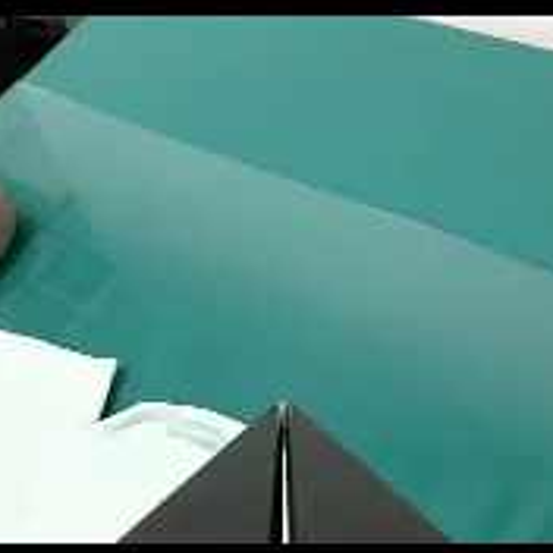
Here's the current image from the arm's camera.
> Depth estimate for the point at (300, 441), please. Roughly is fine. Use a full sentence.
The point at (300, 441) is at a depth of 6 inches.
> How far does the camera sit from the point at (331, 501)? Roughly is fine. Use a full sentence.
From the lens, the point at (331, 501) is about 5 inches away.
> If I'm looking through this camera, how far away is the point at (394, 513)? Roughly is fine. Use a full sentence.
The distance from the camera to the point at (394, 513) is 4 inches.
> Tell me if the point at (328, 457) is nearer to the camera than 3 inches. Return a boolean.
False
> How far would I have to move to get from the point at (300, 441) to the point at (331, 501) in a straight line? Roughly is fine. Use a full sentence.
Measured point to point, the point at (300, 441) and the point at (331, 501) are 1 inch apart.
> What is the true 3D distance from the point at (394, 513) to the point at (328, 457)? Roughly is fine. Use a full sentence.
The real-world distance between the point at (394, 513) and the point at (328, 457) is approximately 1 inch.
